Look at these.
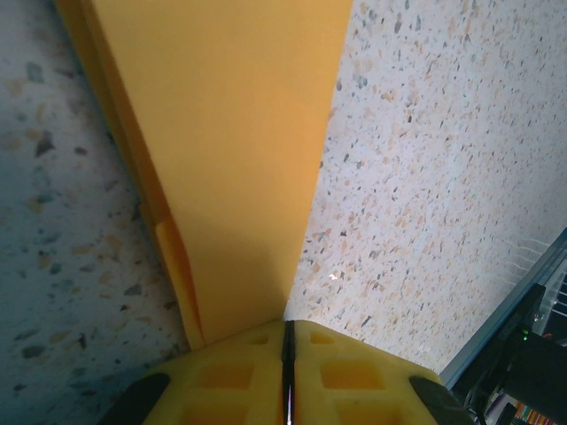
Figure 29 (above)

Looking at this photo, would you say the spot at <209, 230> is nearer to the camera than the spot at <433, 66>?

Yes.

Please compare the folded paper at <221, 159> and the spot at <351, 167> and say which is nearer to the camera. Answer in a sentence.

Looking at the folded paper at <221, 159> and the spot at <351, 167>, the camera sits closer to the folded paper at <221, 159>.

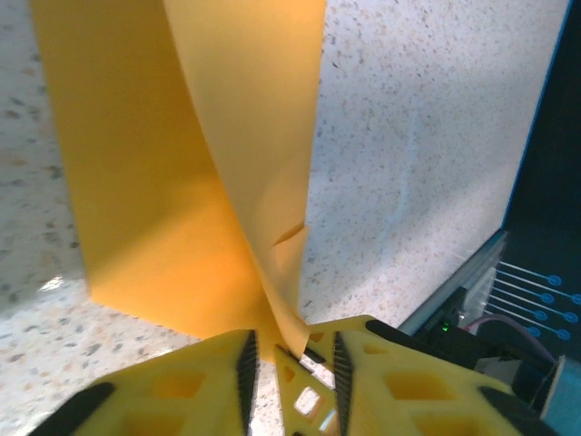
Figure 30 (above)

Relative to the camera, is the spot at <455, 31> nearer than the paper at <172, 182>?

No.

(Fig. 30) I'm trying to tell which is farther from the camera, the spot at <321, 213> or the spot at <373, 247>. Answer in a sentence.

Given the spot at <321, 213> and the spot at <373, 247>, the farther one from the lens is the spot at <373, 247>.

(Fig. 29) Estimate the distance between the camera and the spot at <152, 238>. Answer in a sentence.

The spot at <152, 238> appears at a camera distance of 6.0 cm.

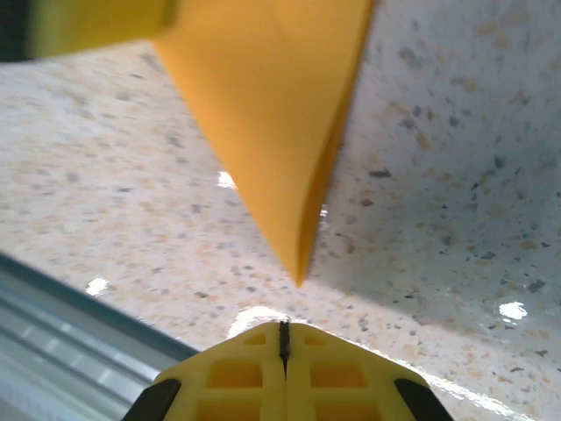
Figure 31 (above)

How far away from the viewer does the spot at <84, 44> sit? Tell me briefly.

The scene depth at the spot at <84, 44> is 7.6 cm.

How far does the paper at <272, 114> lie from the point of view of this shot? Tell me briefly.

The depth of the paper at <272, 114> is 9.7 cm.

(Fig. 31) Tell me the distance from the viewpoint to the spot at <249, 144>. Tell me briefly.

The spot at <249, 144> sits 10.4 cm from the camera.

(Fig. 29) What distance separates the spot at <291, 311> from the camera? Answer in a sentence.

Relative to the camera, the spot at <291, 311> sits at a depth of 9.4 cm.

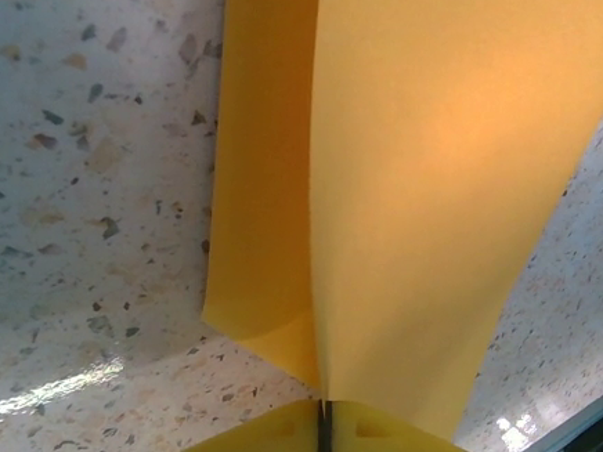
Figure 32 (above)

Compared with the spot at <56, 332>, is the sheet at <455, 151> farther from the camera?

Yes.

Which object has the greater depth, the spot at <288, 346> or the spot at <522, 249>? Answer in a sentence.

When the spot at <288, 346> and the spot at <522, 249> are compared by camera distance, the farther is the spot at <522, 249>.

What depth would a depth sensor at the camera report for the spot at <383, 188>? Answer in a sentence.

The camera is separated from the spot at <383, 188> by 10.3 cm.

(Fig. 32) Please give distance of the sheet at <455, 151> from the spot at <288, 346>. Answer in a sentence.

Going straight from the sheet at <455, 151> to the spot at <288, 346> covers 5.2 cm.

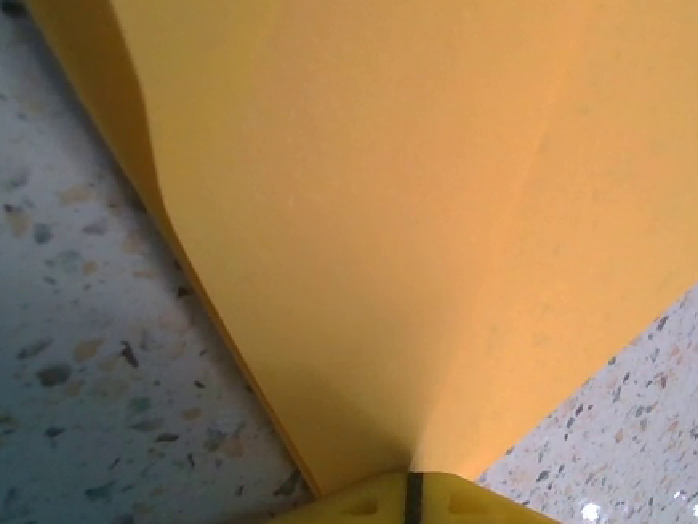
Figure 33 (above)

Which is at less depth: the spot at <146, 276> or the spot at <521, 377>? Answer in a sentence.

Between the spot at <146, 276> and the spot at <521, 377>, the one closer to the camera is the spot at <146, 276>.

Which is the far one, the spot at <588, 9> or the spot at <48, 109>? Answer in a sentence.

Of the two, the spot at <588, 9> and the spot at <48, 109>, the farther is the spot at <588, 9>.

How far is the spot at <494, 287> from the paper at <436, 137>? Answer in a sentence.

As the crow flies, the spot at <494, 287> to the paper at <436, 137> is 2.5 cm.

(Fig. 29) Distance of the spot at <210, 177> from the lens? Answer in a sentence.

Measured from the camera, the spot at <210, 177> is 6.3 cm away.

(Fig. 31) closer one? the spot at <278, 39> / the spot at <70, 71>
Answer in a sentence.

Comparing how far the spot at <278, 39> and the spot at <70, 71> are from the camera, the nearer is the spot at <278, 39>.

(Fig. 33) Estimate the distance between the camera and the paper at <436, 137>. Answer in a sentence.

The camera is separated from the paper at <436, 137> by 7.4 cm.

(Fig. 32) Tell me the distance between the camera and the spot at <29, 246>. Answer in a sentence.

The camera sees the spot at <29, 246> at a depth of 7.4 cm.

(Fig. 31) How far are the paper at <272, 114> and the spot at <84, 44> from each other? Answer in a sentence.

The Euclidean distance from the paper at <272, 114> to the spot at <84, 44> measures 4.7 cm.

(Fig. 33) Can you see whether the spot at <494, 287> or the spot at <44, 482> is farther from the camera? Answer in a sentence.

Comparing the spot at <44, 482> and the spot at <494, 287>, the more distant object is the spot at <494, 287>.

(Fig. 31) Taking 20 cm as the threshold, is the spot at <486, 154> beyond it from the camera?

No.

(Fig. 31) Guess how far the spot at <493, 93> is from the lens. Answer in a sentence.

As far as I can tell, the spot at <493, 93> is 7.5 cm from the camera.

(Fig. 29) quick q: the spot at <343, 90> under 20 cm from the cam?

Yes.

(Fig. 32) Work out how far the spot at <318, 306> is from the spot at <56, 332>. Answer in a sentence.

The spot at <318, 306> and the spot at <56, 332> sit about 4.6 cm from each other.

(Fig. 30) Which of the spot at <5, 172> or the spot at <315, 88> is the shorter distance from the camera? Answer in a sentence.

The spot at <5, 172> and the spot at <315, 88> differ in depth, and the closer of them is the spot at <5, 172>.

